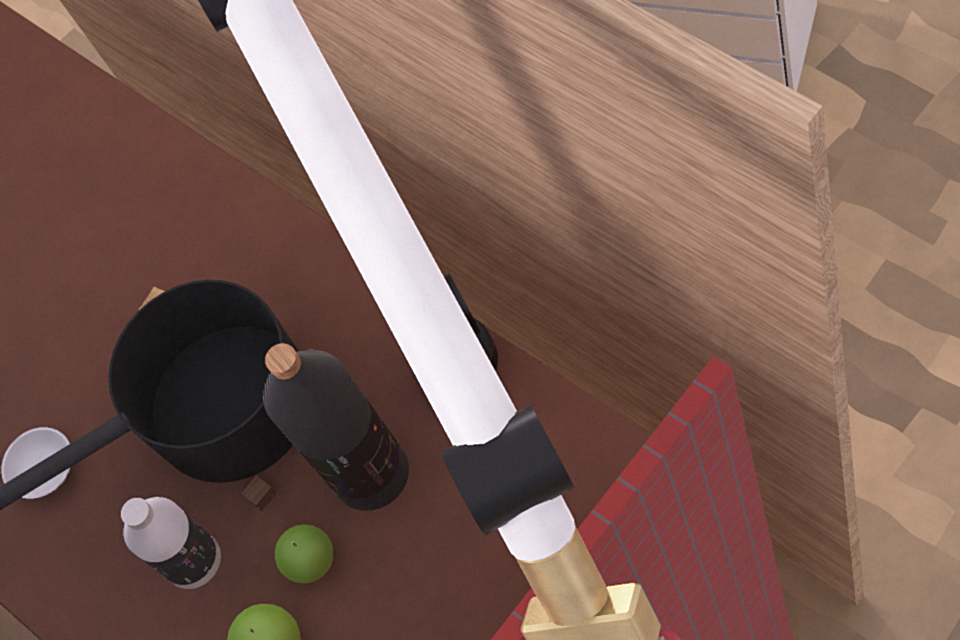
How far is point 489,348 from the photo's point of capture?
1.91 metres

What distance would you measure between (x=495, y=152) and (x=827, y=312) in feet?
1.52

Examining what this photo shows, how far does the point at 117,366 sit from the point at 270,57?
63.2cm

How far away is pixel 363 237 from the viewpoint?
1365mm

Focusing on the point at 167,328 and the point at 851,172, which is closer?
the point at 167,328

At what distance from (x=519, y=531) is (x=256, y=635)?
544 millimetres

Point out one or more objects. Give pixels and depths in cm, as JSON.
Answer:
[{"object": "pot", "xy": [187, 388], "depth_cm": 201.0}, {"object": "bottle", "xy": [170, 541], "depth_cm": 180.4}]

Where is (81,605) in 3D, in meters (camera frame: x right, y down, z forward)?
(-0.439, 0.315, 1.926)

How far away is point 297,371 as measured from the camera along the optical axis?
65.04 inches

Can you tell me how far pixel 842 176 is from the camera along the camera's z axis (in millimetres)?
2874

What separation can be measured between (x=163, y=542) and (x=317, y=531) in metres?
0.16

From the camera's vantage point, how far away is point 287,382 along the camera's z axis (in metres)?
1.66

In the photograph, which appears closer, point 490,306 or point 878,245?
point 490,306

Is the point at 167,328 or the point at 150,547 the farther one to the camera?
the point at 167,328

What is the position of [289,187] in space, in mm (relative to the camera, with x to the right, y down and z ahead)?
(-310, -216, 2843)

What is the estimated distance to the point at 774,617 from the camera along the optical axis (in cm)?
214.6

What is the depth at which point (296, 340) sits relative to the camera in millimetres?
2010

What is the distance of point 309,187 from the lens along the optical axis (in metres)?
2.74
